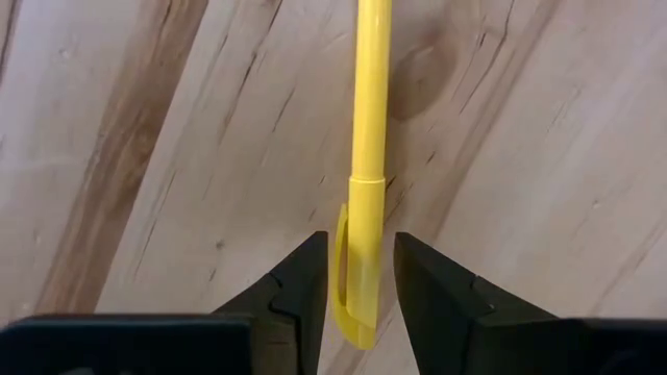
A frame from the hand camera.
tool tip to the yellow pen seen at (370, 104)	1.8in.
